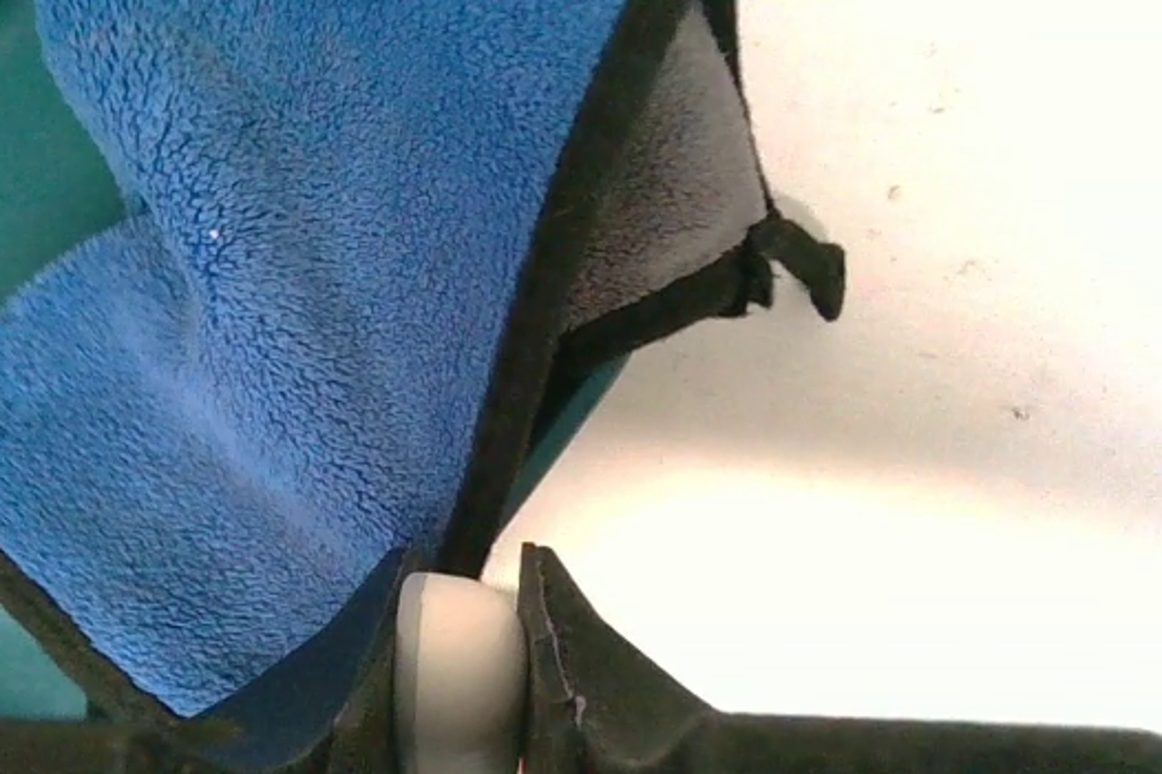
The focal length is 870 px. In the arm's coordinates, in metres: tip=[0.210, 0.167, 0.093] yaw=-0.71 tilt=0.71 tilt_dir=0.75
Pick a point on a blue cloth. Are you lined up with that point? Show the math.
Blue cloth: pixel (222, 408)
Where the gripper would land if it went straight down: (437, 575)
Gap right in the image ≈ -0.035 m
Gap up in the image ≈ 0.029 m
Image right, in the arm's axes = (cos(yaw), sin(yaw)) = (cos(-0.71), sin(-0.71)) = (0.758, -0.652)
Image up, in the arm's axes = (-sin(yaw), cos(yaw)) = (0.652, 0.758)
Move = gap right · image right + gap up · image up = -0.035 · (0.758, -0.652) + 0.029 · (0.652, 0.758) = (-0.008, 0.045) m
Target = tip + move = (0.210, 0.167) + (-0.008, 0.045) = (0.202, 0.212) m
Length of the move = √((-0.008)² + 0.045²) = 0.046 m
Lined up (within 0.02 m)? 0.046 ≥ 0.02, so no
